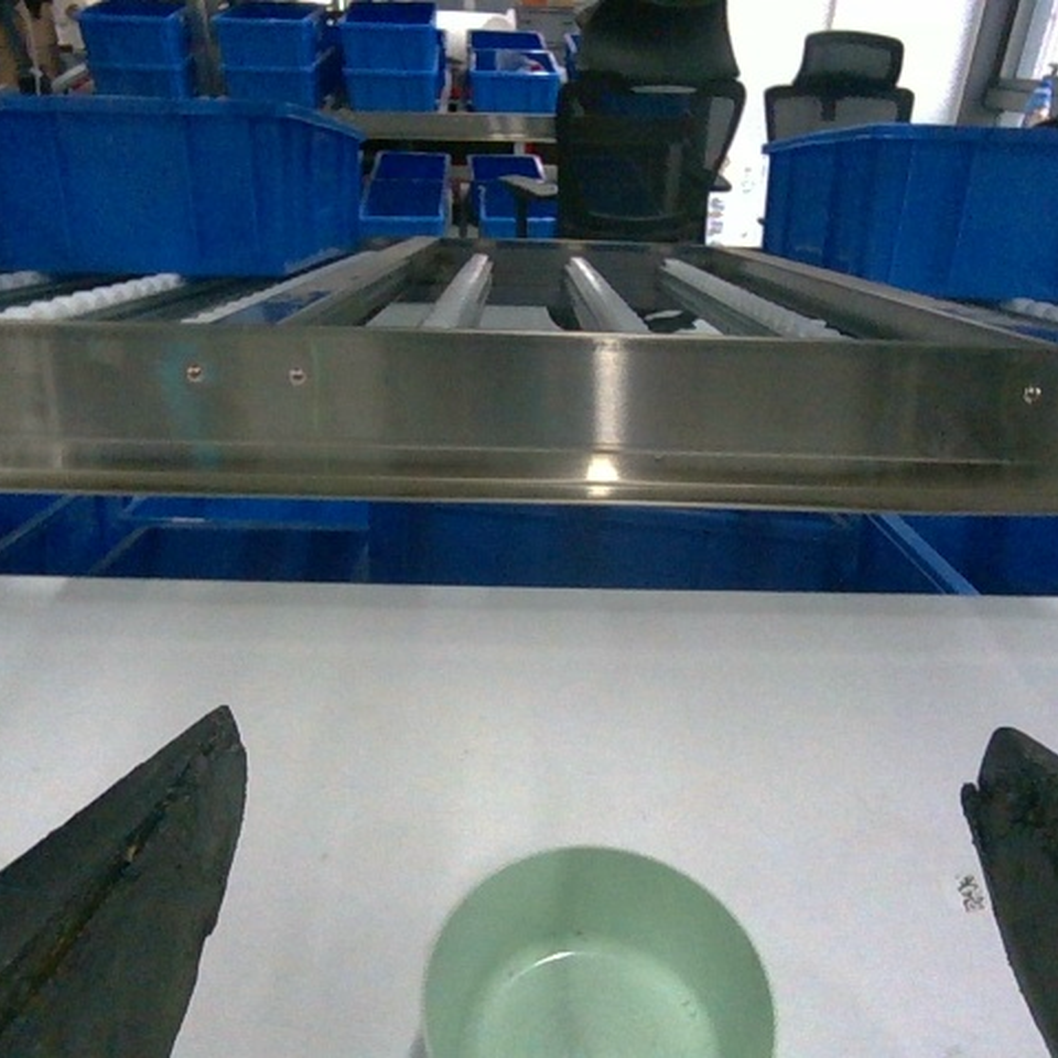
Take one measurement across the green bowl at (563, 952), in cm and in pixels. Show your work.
Actual size ≈ 11.6 cm
Edge pixels: (433, 952), (757, 952)
Apparent size = 757 − 433 = 324 px
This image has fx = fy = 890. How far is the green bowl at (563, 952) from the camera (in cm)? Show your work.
Distance = focal length × actual size ÷ apparent size = 890 × 11.6 ÷ 324 = 31.9 cm
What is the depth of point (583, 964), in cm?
35.2
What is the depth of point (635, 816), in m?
0.432
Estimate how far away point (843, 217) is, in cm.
105.3
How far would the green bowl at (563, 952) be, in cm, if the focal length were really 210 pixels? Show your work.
Distance = focal length × actual size ÷ apparent size = 210 × 11.6 ÷ 324 = 7.5 cm
